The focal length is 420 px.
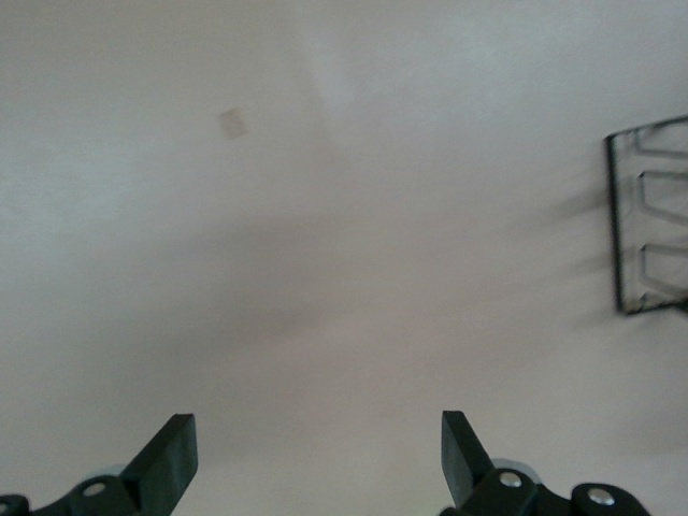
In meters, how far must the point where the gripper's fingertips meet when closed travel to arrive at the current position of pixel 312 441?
0.46

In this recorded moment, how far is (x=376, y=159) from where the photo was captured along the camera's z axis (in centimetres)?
47.6

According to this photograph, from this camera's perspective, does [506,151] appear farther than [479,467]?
Yes

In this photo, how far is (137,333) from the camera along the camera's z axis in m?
0.54

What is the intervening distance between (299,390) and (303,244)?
201 mm

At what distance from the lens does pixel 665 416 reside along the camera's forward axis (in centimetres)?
56.8

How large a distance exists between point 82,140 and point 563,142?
1.796 feet

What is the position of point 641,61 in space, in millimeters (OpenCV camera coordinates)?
(317, -217, 446)

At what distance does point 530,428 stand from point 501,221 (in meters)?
0.30

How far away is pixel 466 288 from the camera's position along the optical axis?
20.38 inches

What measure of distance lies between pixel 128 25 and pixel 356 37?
24.2cm

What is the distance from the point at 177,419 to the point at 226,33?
42.2 centimetres

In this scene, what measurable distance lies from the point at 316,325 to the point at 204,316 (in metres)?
0.14

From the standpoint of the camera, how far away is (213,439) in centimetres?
58.0

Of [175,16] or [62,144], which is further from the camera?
[62,144]

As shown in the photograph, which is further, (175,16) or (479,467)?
(175,16)

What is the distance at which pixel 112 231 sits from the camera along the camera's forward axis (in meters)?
0.50

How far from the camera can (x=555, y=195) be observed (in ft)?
1.59

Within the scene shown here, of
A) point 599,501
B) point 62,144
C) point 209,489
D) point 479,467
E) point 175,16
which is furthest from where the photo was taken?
point 209,489

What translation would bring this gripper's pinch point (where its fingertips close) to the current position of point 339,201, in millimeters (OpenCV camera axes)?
(1, -134, 325)

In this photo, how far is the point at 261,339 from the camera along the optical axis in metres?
0.54

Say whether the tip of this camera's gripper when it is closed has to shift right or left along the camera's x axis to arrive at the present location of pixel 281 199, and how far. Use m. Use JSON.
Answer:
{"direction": "left", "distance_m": 0.067}

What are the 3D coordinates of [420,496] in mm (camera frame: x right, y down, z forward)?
(108, 342, 606)

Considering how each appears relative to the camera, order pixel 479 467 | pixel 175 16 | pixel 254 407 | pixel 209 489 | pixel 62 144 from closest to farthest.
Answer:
1. pixel 479 467
2. pixel 175 16
3. pixel 62 144
4. pixel 254 407
5. pixel 209 489

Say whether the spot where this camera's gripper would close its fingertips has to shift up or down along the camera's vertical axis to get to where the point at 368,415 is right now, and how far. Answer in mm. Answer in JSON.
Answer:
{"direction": "down", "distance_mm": 146}

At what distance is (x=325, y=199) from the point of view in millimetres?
488

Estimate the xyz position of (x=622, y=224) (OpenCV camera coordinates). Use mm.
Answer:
(329, -46, 493)
